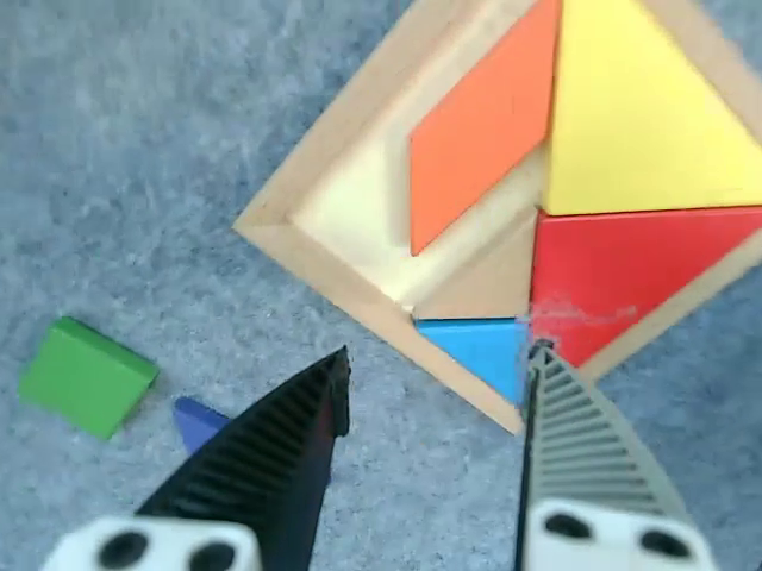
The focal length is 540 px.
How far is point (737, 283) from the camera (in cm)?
16.6
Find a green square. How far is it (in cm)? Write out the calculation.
Position in the image: (87, 375)
Edge pixels: (37, 353), (134, 407)
Apparent size = √((134 - 37)² + (407 - 353)²) = 111 px
Real size ≈ 3.5 cm
Distance from the camera = focal length · real size / apparent size = 540 · 3.5 / 111 = 17.0 cm
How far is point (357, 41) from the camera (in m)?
0.137
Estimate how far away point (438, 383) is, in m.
0.188
